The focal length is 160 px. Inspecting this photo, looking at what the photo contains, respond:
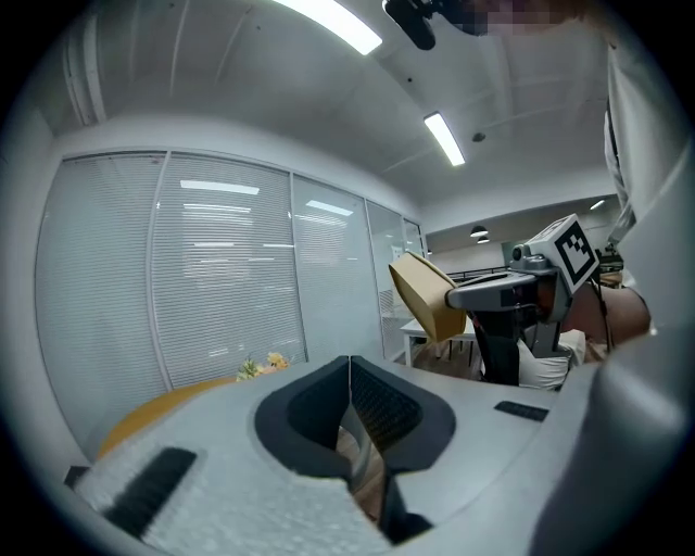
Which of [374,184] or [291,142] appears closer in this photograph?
[291,142]

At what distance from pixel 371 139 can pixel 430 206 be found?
204.9 centimetres

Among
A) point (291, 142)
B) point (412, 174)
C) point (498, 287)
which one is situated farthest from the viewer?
point (412, 174)

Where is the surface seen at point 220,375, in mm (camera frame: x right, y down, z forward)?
(-840, 654, 824)

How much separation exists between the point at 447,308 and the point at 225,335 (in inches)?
48.24

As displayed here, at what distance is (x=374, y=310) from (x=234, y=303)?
150.3 centimetres

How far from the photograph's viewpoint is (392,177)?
287.7cm

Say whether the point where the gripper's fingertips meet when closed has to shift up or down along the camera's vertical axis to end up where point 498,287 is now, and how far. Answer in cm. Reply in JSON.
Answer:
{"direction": "up", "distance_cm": 4.1}

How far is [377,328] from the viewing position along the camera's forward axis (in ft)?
6.544

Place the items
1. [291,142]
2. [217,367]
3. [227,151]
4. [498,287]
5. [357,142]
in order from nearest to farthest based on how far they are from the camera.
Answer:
1. [498,287]
2. [217,367]
3. [227,151]
4. [291,142]
5. [357,142]

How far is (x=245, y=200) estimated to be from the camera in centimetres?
107.6

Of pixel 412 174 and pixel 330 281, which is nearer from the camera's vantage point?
pixel 330 281

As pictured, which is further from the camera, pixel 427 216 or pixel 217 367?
pixel 427 216

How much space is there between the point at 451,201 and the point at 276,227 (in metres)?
3.601

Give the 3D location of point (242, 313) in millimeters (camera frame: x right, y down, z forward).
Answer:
(-727, 255, 1003)

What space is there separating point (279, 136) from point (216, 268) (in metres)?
1.425

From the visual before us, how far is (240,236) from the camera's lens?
3.410 ft

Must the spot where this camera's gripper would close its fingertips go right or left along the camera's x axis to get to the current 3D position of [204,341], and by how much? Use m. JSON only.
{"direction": "left", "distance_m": 0.913}

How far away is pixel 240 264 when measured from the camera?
102.8 cm

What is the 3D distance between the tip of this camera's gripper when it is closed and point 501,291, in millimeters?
167

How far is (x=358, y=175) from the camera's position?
2.113m

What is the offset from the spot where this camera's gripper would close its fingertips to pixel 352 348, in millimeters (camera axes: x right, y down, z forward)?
(36, 712, 1554)

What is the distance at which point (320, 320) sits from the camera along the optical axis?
1437 millimetres

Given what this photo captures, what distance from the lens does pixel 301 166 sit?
4.751 feet

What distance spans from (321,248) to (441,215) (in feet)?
10.251

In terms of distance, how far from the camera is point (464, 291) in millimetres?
168

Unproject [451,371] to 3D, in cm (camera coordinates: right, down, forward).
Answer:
(118.3, 110.2, 155.0)
